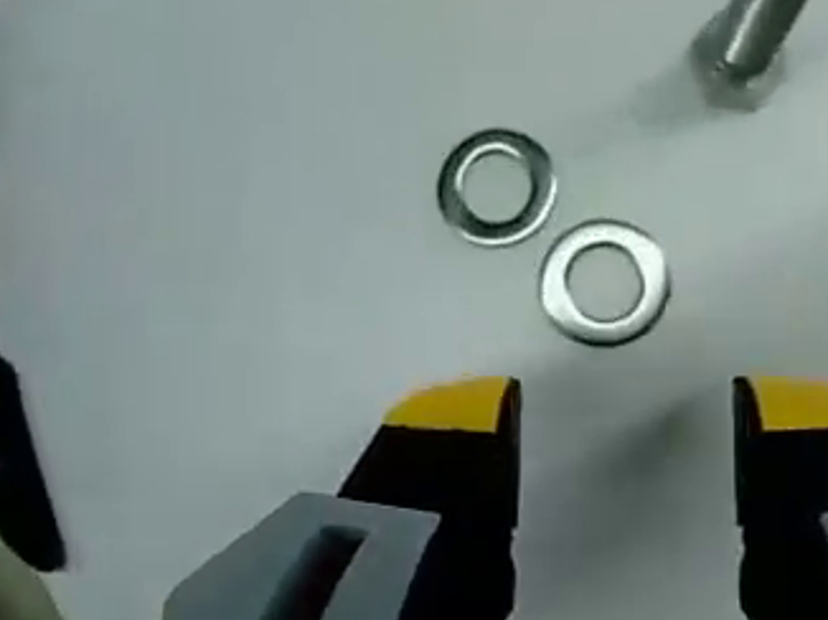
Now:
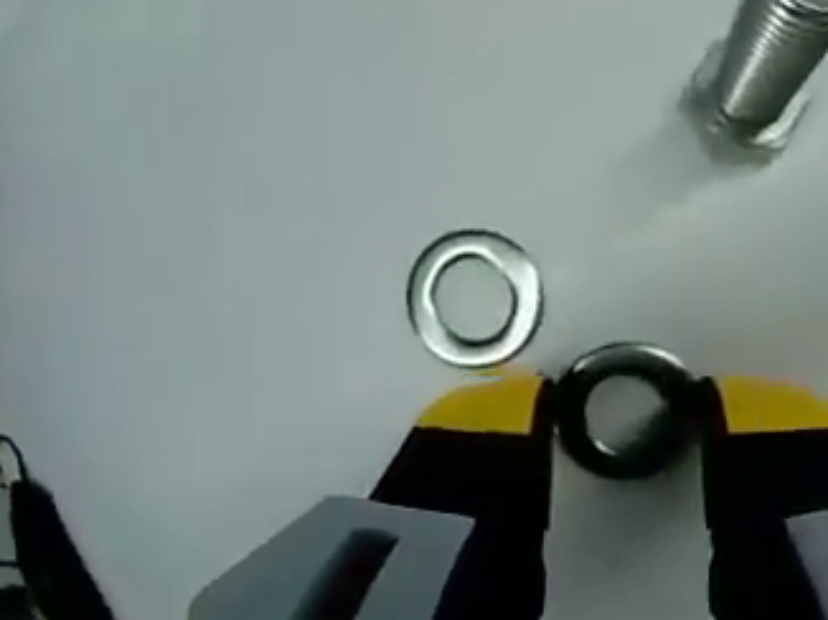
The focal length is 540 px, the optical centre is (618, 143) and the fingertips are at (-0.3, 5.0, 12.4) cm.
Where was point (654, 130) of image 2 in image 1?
[660, 73]
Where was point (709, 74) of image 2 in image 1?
[715, 29]
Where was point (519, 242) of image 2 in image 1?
[539, 144]
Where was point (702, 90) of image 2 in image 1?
[708, 41]
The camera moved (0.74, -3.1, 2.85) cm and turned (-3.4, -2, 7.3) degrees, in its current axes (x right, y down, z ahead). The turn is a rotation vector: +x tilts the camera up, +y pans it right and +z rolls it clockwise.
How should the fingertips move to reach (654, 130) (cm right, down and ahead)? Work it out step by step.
Same point in image 1: (660, 73)
Lens distortion: small
With the camera's turn undone = (660, 73) rotated by (3.4, 2, -7.3) degrees = (668, 34)
Parallax in y = 34 − 130 = -96 px
Pixels from centre = 34 − 143 = -109 px
Depth = (focal length × move down − pixels from centre × move ahead) ÷ parallax = (540 × (-3.1) − (-109) × 2.85) ÷ (-96) = (-1674 − (-310.65)) ÷ (-96) = -1363.35 ÷ (-96) = 14.2 cm
Right of the camera = (x − centre x) × depth ÷ focal length = (654 − 618) × 14.2 ÷ 540 = 0.9 cm
Down from the camera = (y − centre y) × depth ÷ focal length = (130 − 143) × 14.2 ÷ 540 = -0.3 cm
Offset = (right, down, depth) − fingertips = (0.9, -0.3, 14.2) − (-0.3, 5.0, 12.4) = (1.2, -5.3, 1.8) cm
If I closed now, would that point be between the fingertips? no
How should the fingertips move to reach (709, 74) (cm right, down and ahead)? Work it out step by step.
Same point in image 1: (715, 29)
Lens distortion: small
With the camera's turn undone = (715, 29) rotated by (3.4, 2, -7.3) degrees = (718, -19)
Parallax in y = -19 − 74 = -93 px
Pixels from centre = -19 − 143 = -162 px
Depth = (focal length × move down − pixels from centre × move ahead) ÷ parallax = (540 × (-3.1) − (-162) × 2.85) ÷ (-93) = (-1674 − (-461.7)) ÷ (-93) = -1212.3 ÷ (-93) = 13.0 cm
Right of the camera = (x − centre x) × depth ÷ focal length = (709 − 618) × 13.0 ÷ 540 = 2.2 cm
Down from the camera = (y − centre y) × depth ÷ focal length = (74 − 143) × 13.0 ÷ 540 = -1.7 cm
Offset = (right, down, depth) − fingertips = (2.2, -1.7, 13.0) − (-0.3, 5.0, 12.4) = (2.5, -6.7, 0.6) cm
If I closed now, would that point be between the fingertips? no
